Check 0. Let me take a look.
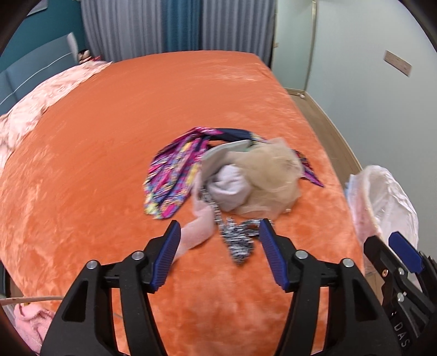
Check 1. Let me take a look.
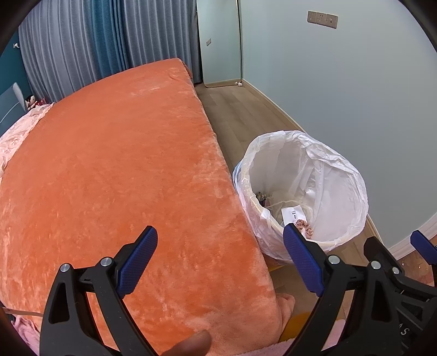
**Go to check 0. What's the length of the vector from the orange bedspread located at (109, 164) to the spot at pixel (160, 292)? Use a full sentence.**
The 3D distance between the orange bedspread located at (109, 164) and the spot at pixel (160, 292) comes to 28.0cm.

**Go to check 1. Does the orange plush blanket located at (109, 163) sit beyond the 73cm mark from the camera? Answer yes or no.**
No

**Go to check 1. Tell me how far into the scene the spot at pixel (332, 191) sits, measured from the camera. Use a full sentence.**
From the lens, the spot at pixel (332, 191) is about 32.4cm away.

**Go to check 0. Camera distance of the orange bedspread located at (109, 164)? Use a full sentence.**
From the lens, the orange bedspread located at (109, 164) is about 31.1cm away.

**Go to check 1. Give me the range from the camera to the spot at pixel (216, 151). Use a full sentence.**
The camera is separated from the spot at pixel (216, 151) by 36.6cm.

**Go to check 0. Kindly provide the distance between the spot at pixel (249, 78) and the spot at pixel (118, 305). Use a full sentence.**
The vector from the spot at pixel (249, 78) to the spot at pixel (118, 305) has a length of 83.4cm.

